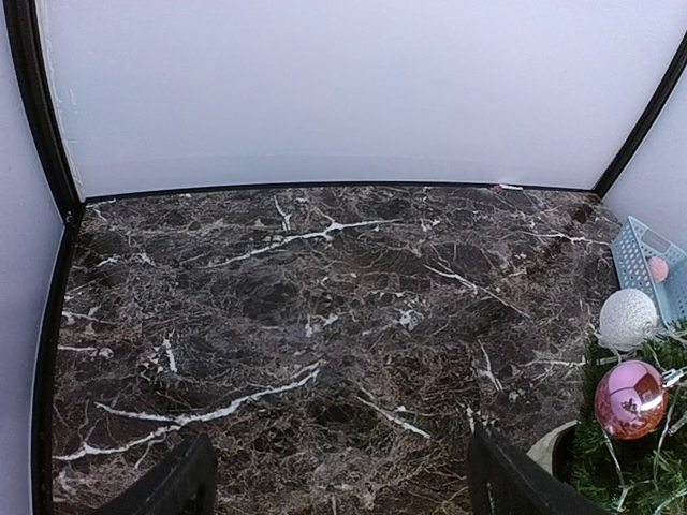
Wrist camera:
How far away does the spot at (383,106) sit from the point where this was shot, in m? 0.511 m
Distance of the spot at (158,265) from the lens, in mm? 404 mm
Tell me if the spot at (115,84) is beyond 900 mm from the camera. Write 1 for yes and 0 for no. 0
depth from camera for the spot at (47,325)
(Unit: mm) 342 mm
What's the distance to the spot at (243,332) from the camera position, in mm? 372 mm
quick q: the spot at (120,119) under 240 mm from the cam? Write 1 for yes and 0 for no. 0
